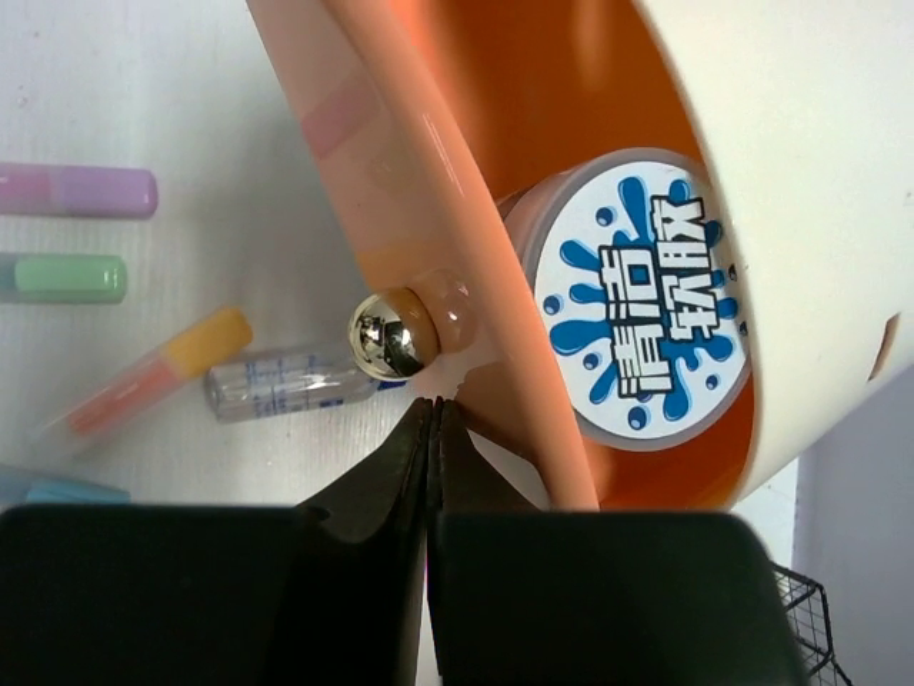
**Longest side of the orange highlighter at (214, 339) — how long? Use a full sentence.**
The longest visible dimension of the orange highlighter at (214, 339) is 124 mm.

**Give me the width of the orange highlighter at (214, 339), please. Use a full sentence.**
The physical width of the orange highlighter at (214, 339) comes out to 23 mm.

**Let me know the depth of the bottle at (309, 378). Use a full sentence.**
The bottle at (309, 378) sits 312 mm from the camera.

**Distance, the green highlighter at (74, 279) to the orange highlighter at (214, 339)? Use a full sentence.**
The green highlighter at (74, 279) and the orange highlighter at (214, 339) sit about 71 mm from each other.

**Estimate the camera's range to the orange highlighter at (214, 339). Use a full sentence.**
The camera sees the orange highlighter at (214, 339) at a depth of 299 mm.

